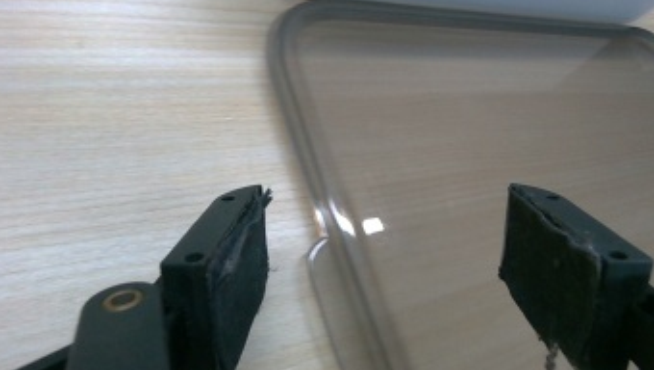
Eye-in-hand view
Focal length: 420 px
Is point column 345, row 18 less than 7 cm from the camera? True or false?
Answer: false
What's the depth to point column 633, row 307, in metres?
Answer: 0.063 m
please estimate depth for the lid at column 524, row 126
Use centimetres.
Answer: 19.6 cm
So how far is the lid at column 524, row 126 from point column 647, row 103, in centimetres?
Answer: 13.3 cm
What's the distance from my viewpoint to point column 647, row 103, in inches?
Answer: 10.2 in
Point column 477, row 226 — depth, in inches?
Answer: 6.1 in
